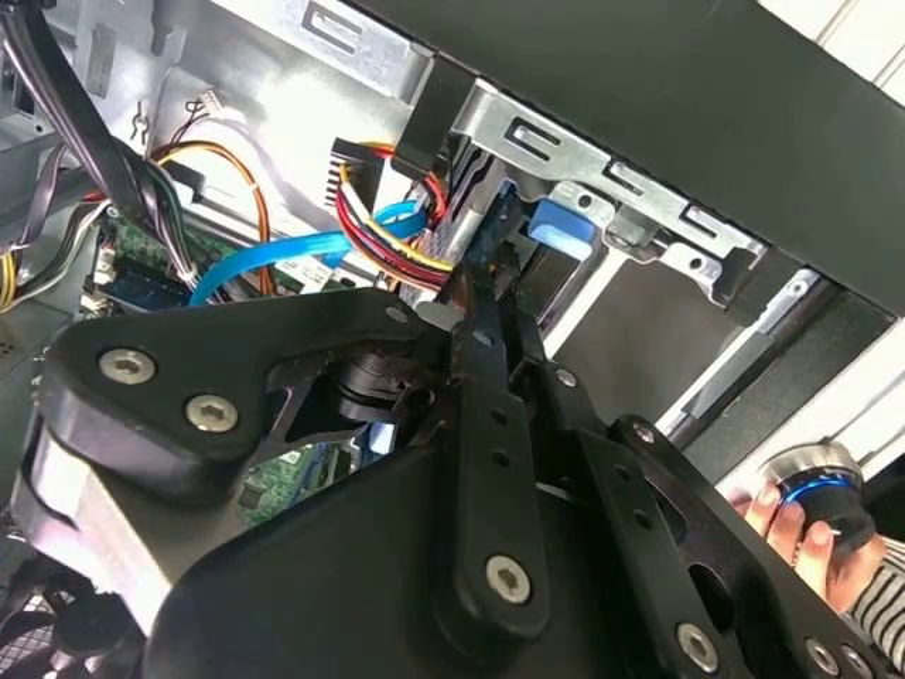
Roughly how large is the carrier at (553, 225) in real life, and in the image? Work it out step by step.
True size ≈ 1.7 cm
Endpoints: (531, 214), (589, 243)
Apparent size = √((589 - 531)² + (243 - 214)²) = 65 px
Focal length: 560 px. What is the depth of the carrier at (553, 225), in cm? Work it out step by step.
Distance from the camera = focal length × true size / apparent size = 560 × 1.7 / 65 = 14.6 cm
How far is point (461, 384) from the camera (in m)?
0.096
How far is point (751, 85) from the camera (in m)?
0.112
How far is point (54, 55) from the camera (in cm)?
15.1
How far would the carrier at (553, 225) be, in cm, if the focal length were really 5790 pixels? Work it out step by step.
Distance from the camera = focal length × true size / apparent size = 5790 × 1.7 / 65 = 151.4 cm
